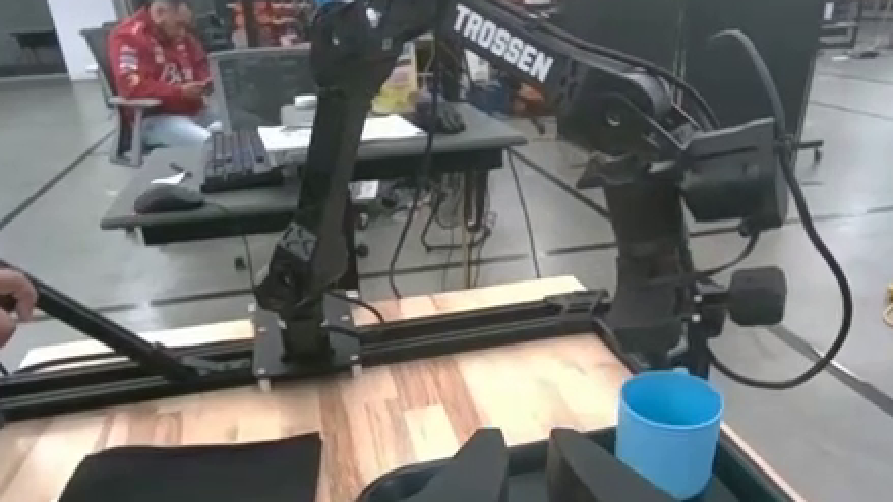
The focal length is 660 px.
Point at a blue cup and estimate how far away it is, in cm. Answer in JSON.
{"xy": [670, 405], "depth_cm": 59.3}
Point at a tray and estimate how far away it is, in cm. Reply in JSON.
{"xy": [741, 500], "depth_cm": 57.0}
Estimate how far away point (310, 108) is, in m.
1.526
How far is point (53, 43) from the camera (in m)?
5.282
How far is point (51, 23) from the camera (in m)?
5.220
